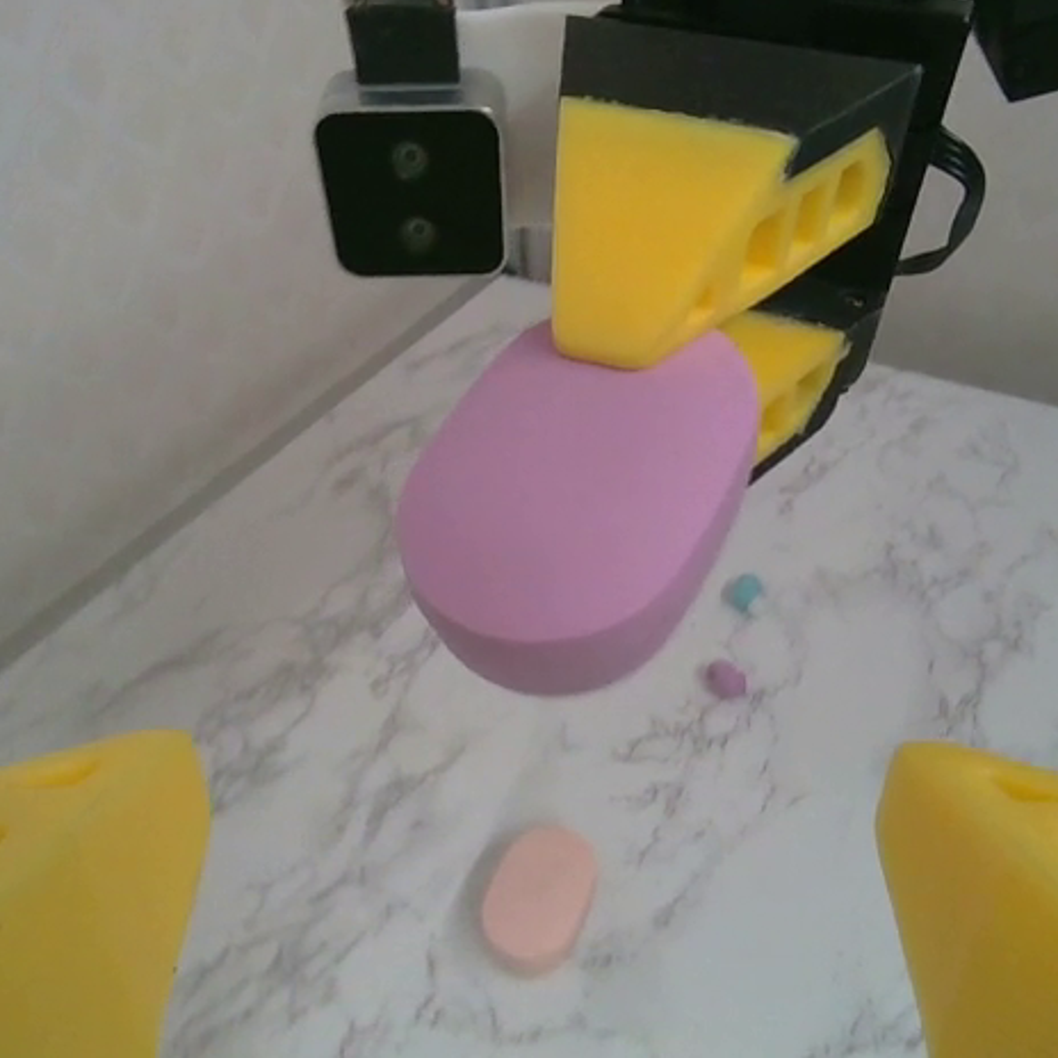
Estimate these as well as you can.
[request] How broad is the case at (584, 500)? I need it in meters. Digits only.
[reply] 0.041
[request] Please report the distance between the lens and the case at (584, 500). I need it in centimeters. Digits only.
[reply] 11.2
